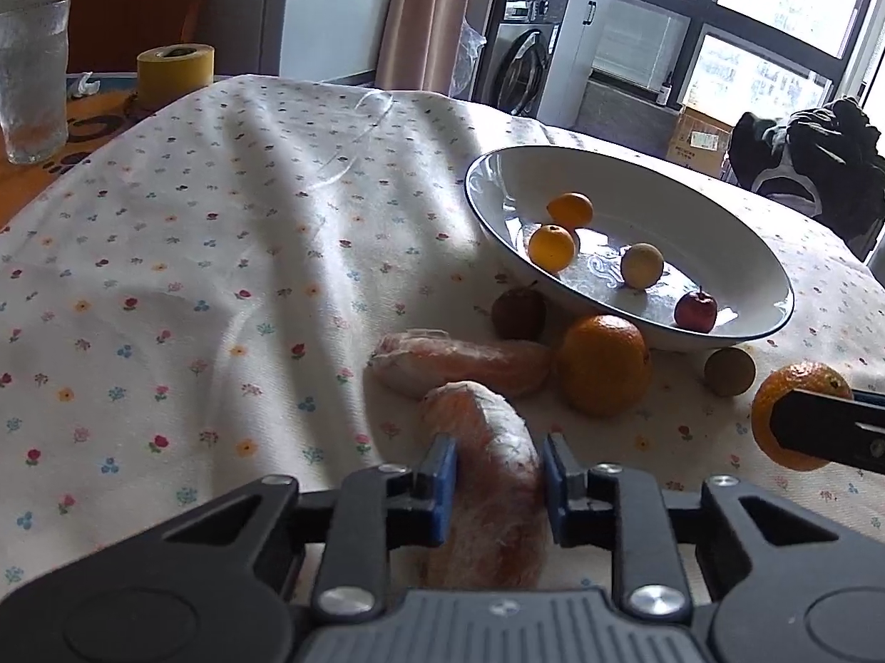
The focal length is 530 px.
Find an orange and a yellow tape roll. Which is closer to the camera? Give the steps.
Orange: at (605, 356), depth ≈ 20.4 cm
Yellow tape roll: at (169, 73), depth ≈ 37.3 cm
Depths: 20.4 < 37.3
Closer to the camera: orange
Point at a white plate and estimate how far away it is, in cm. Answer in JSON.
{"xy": [712, 251], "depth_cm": 34.0}
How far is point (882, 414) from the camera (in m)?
0.122
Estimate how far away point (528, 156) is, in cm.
34.5
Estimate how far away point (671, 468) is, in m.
0.208
